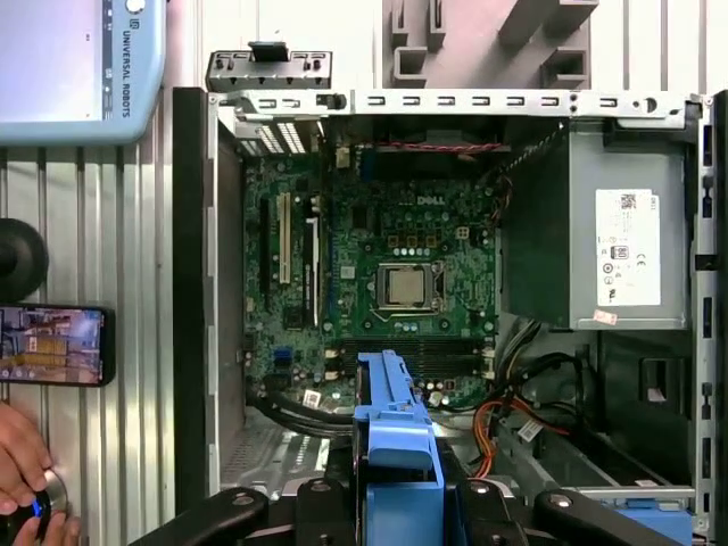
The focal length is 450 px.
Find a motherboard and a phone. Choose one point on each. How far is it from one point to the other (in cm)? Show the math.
Motherboard: pixel (362, 264), depth ≈ 44.0 cm
Phone: pixel (51, 344), depth ≈ 44.3 cm
Difference in the image plane ≈ 31.9 cm
Depth difference = 44.3 - 44.0 = 0.3 cm
Straight-line distance = √(difference in the image plane² + depth difference²) = √(31.9² + 0.3²) = 31.9 cm
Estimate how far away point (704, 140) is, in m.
0.290
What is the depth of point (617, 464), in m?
0.344
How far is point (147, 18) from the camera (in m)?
0.411
